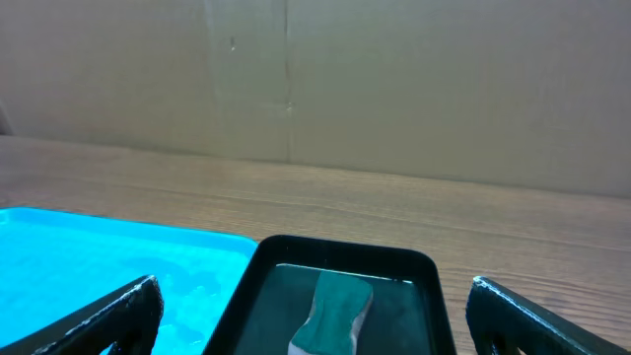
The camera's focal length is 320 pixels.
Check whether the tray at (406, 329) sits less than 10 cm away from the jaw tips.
No.
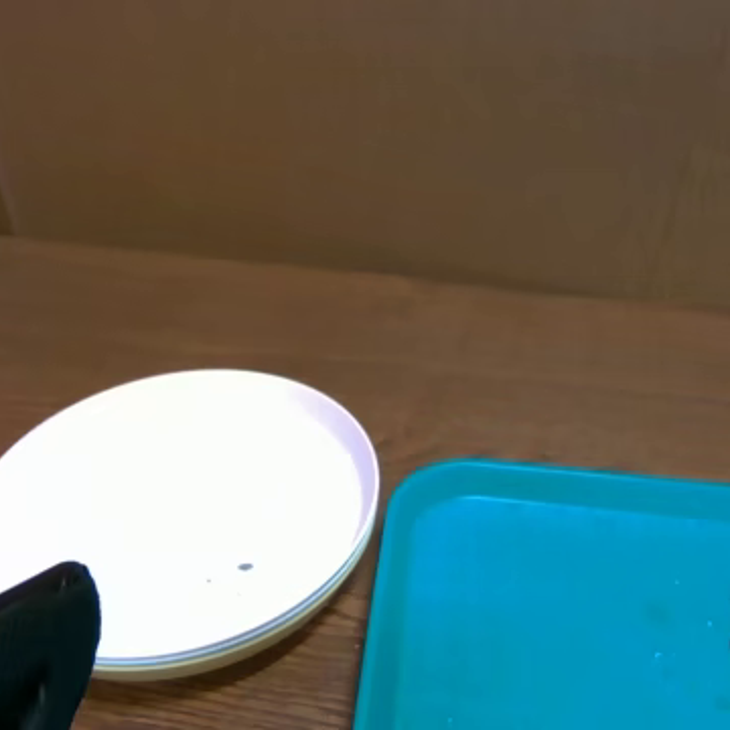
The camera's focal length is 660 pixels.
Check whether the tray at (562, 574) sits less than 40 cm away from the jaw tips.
Yes.
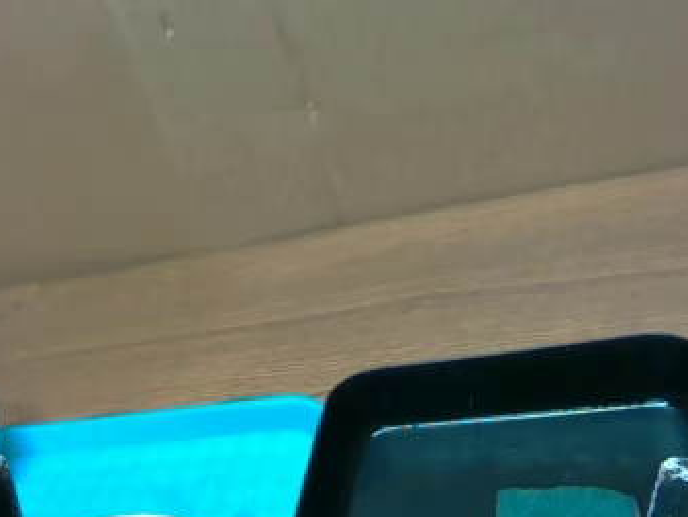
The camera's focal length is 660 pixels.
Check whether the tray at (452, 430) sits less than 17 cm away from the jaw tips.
No.
